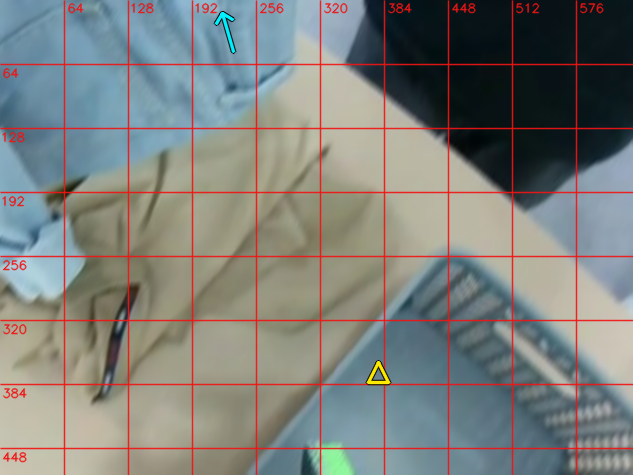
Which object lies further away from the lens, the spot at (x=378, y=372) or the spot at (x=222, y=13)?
spot at (x=378, y=372)
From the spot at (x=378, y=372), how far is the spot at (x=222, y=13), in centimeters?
31.8
